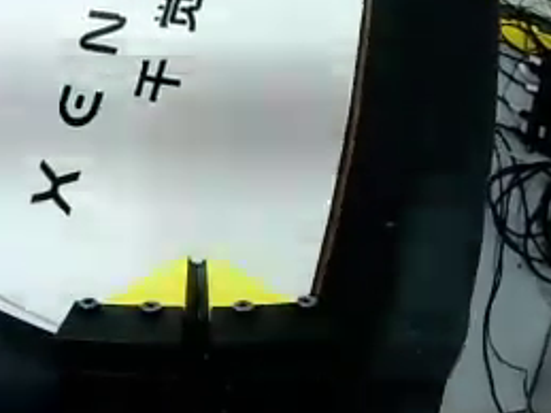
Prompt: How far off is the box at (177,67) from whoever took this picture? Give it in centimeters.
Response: 11.7 centimeters

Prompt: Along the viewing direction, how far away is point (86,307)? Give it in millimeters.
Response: 85 millimeters

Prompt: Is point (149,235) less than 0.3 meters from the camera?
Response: Yes

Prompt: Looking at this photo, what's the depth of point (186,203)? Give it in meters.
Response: 0.117 meters

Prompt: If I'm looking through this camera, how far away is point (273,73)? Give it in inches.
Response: 4.6 inches

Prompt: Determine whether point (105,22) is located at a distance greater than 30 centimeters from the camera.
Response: No

